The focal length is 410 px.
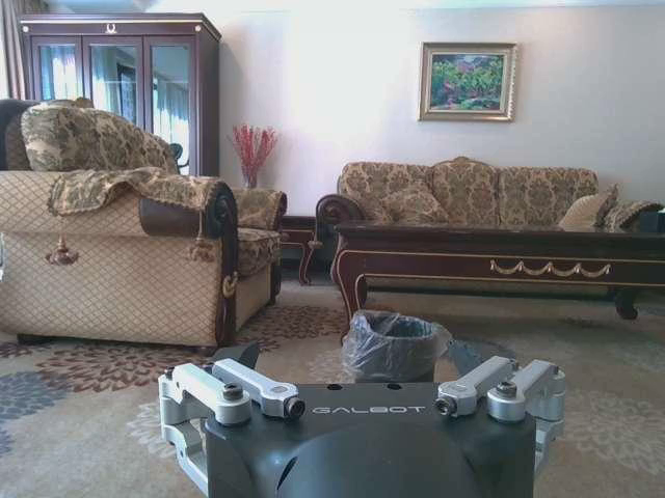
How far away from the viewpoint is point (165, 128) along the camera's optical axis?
3402 mm

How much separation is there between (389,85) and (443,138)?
65.7cm

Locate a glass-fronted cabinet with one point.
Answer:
[120,87]

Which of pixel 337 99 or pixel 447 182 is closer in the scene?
pixel 447 182

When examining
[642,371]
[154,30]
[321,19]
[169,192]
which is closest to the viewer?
[169,192]

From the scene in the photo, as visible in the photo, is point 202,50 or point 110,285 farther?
point 202,50

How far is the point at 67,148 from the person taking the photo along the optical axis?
1497 mm

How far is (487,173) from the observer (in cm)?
329.1

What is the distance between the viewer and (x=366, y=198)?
2.921 meters

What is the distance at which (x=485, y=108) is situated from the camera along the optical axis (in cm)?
348.3

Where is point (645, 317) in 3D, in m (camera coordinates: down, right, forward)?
(0.357, 1.755, 2.283)

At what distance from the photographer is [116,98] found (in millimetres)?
3388

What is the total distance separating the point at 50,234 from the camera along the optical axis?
4.868 feet

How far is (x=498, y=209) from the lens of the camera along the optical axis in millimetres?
3263

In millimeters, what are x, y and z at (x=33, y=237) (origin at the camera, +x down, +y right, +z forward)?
(-66, -1113, 1501)

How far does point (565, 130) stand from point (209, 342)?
3409 mm

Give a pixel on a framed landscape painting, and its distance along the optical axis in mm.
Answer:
(467,82), 3468 mm

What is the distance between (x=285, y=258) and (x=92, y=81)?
85.18 inches

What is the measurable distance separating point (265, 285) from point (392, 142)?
204.0cm
